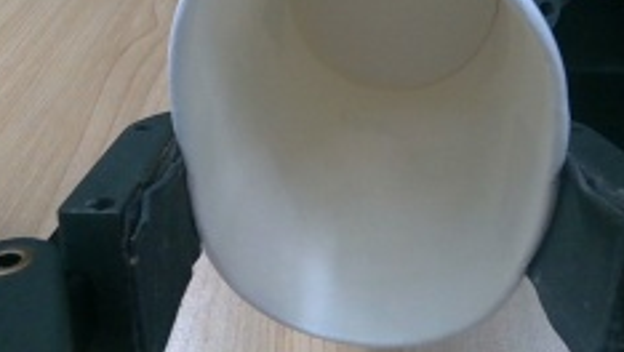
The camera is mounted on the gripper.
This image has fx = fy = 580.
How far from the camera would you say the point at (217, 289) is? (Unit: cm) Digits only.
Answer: 21.6
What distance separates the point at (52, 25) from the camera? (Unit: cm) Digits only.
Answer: 32.6
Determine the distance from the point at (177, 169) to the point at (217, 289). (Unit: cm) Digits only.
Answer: 13.8
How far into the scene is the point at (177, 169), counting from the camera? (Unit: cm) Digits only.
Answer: 8.6
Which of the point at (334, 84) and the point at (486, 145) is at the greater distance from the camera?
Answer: point at (334, 84)
